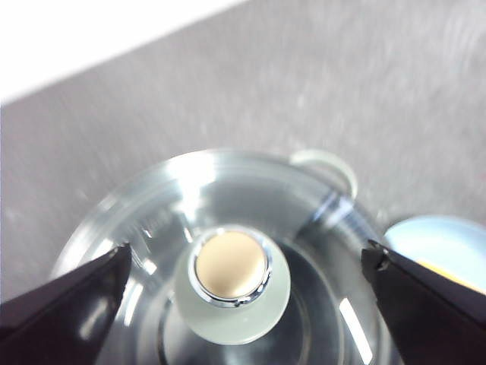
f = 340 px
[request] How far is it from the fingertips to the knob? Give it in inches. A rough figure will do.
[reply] 2
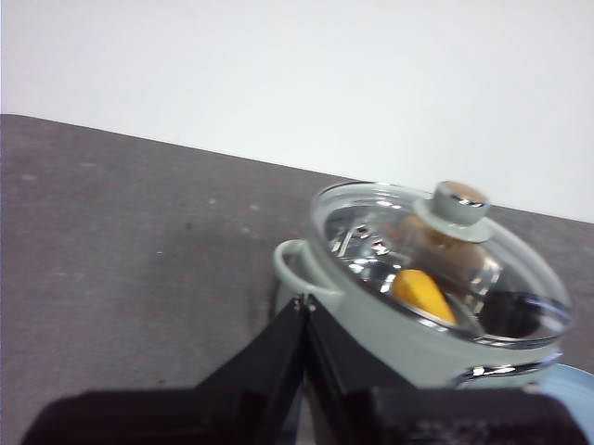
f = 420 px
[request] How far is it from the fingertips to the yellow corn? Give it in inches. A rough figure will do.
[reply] 12
